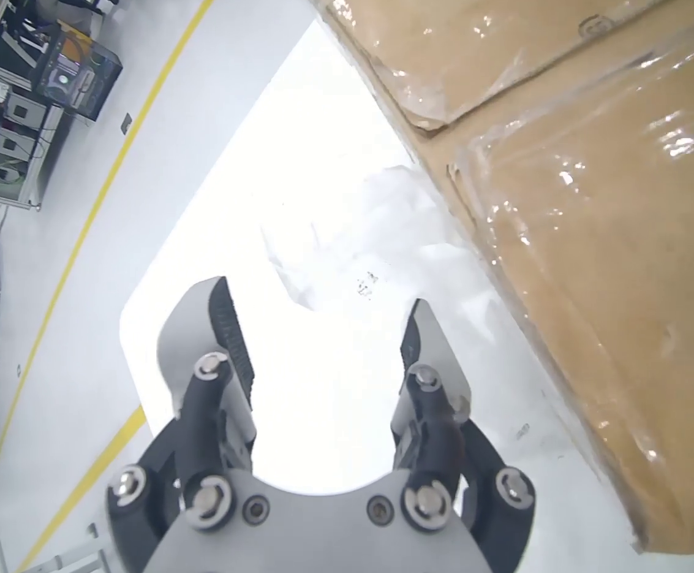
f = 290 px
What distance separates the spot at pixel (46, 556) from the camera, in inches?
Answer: About 74.0 inches.
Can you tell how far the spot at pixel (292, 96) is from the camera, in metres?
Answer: About 0.342 metres.
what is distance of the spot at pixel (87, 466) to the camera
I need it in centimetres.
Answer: Maybe 163.6 centimetres.
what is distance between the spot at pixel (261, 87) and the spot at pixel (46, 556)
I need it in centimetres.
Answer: The distance is about 390.2 centimetres.
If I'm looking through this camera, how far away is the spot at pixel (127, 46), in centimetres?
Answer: Around 193.7 centimetres.
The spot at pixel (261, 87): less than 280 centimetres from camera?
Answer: yep
